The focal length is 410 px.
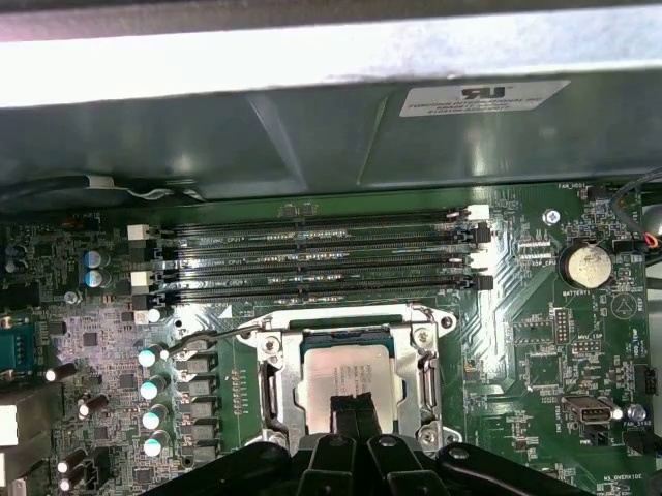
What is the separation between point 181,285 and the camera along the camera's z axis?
0.626 ft

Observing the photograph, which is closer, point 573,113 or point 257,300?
point 573,113

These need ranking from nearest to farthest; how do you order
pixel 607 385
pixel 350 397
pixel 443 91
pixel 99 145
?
pixel 443 91, pixel 99 145, pixel 350 397, pixel 607 385

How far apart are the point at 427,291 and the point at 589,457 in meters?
0.11

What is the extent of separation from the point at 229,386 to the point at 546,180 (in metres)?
0.17

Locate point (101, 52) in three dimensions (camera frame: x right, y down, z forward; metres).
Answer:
(-0.025, -0.022, 0.044)

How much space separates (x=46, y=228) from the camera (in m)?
0.19

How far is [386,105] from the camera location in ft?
0.27

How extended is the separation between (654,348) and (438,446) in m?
0.12

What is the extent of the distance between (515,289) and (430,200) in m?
0.06

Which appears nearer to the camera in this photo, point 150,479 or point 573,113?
point 573,113

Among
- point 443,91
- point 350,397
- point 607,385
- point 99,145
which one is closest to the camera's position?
point 443,91

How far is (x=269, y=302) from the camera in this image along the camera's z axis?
0.19m

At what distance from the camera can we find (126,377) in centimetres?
19.3

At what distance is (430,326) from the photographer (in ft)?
0.61

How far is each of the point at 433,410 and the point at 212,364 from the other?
4.11 inches

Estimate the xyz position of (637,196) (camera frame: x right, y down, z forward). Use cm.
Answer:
(14.5, -2.6, 19.1)

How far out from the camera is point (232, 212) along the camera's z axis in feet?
0.63

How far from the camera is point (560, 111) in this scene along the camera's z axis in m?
0.09

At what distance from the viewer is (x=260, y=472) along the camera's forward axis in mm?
98

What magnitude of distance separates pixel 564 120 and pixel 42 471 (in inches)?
9.82

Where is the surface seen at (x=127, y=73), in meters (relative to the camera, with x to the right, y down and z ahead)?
(-0.022, -0.019, 0.044)

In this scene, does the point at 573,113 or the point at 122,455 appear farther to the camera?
the point at 122,455
